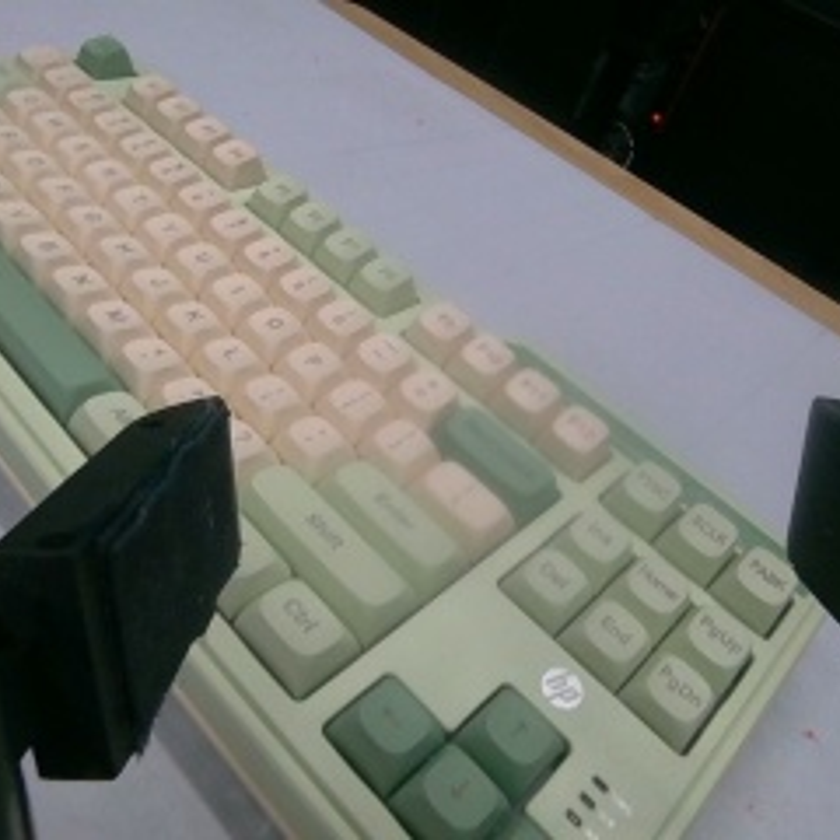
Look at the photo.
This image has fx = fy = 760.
<question>Which way across the photo must the Ctrl key at (299,638) be dragged so that it reaches the keyboard at (488,663)? Answer right or left.</question>
<answer>right</answer>
<question>Horizontally in the image, is the green space bar at (64,376) on the left or the right of the keyboard at (488,663)?</question>
<answer>left</answer>
<question>Is the width of the Ctrl key at (299,638) small enough for fingers that open to 30 mm? Write 1 for yes and 0 for no.</question>
<answer>1</answer>
<question>with the green space bar at (64,376) as reference, is the keyboard at (488,663) up or down in the image</question>
<answer>down</answer>
